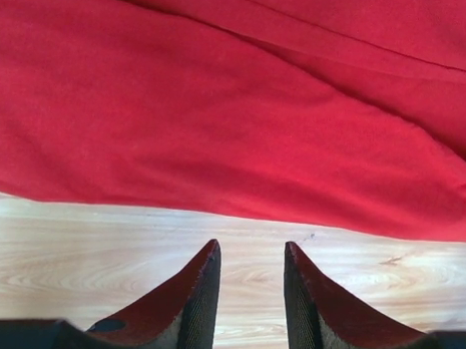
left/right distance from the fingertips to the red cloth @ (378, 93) 7.5 cm right.
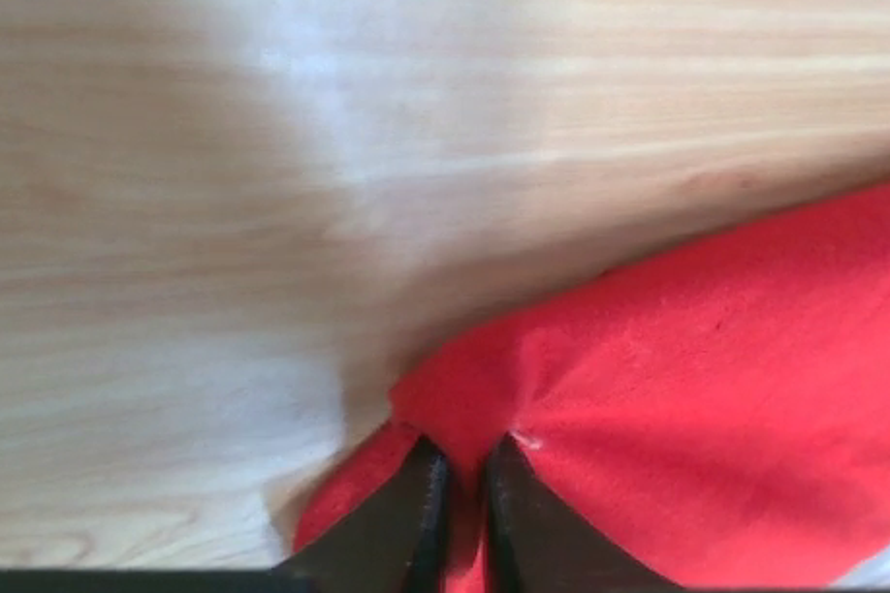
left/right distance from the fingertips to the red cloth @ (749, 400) 7.2 cm right.
